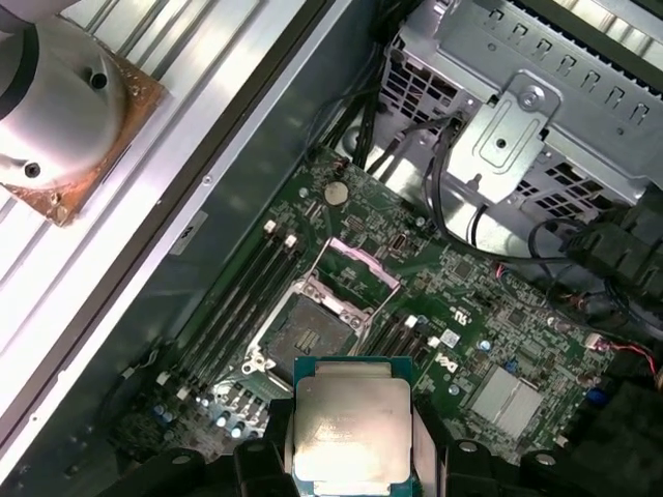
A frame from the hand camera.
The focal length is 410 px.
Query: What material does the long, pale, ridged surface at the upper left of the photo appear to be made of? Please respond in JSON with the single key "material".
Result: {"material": "metal"}
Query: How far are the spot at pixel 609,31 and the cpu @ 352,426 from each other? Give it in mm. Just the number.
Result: 435
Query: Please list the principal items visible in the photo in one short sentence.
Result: The photo shows a processor, a black gripper, a green circuit board, a socket, memory slots, cables and a metal chassis.
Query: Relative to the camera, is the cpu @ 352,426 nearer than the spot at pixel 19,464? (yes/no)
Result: yes
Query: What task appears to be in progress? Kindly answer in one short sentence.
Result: A robot gripper appears to be installing a processor in, or removing it from, a computer's motherboard.
